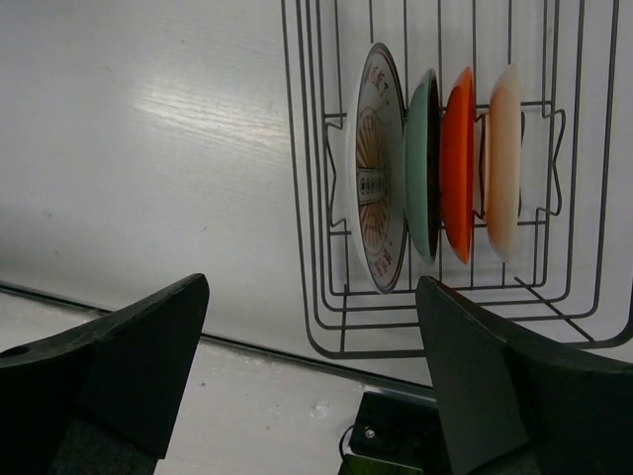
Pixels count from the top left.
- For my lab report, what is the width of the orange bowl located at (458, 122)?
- 2.2 cm
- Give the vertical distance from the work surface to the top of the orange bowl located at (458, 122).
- 13.5 cm
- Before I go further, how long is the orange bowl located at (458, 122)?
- 12.3 cm
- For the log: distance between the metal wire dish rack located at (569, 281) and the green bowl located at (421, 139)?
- 25.2 cm
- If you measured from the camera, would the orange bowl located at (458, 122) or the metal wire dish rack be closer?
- The orange bowl
